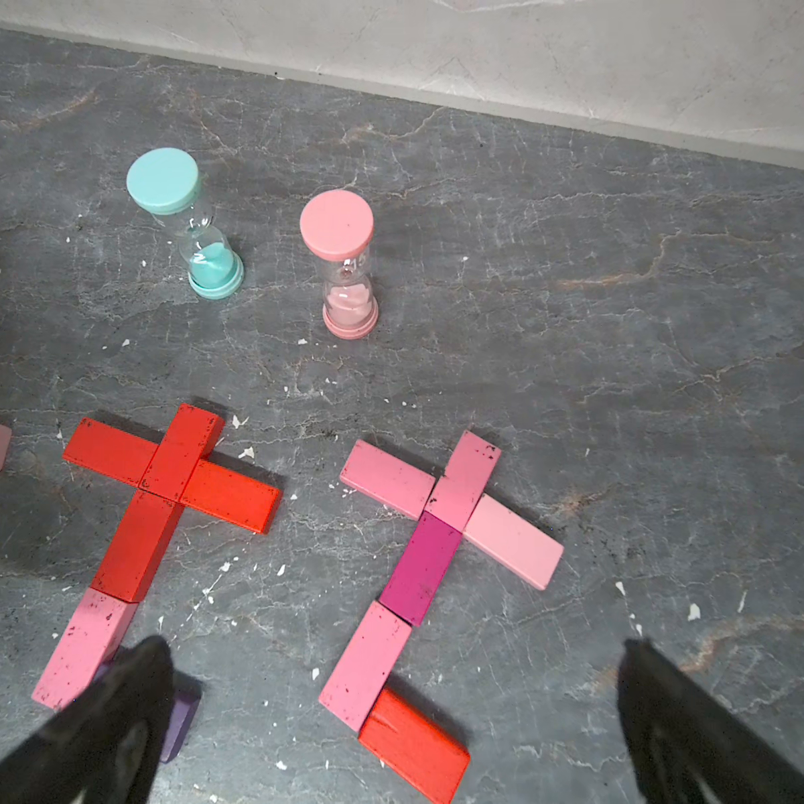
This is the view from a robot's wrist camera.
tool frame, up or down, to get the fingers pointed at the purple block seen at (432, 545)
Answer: down
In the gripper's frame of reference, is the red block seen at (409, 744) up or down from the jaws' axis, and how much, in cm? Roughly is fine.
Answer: down: 19 cm
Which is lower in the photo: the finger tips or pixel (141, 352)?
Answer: the finger tips
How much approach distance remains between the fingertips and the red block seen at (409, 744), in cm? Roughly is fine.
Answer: about 9 cm
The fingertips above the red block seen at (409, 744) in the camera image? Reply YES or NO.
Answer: YES
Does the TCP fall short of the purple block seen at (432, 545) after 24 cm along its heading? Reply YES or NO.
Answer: NO
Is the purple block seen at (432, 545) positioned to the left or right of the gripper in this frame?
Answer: right
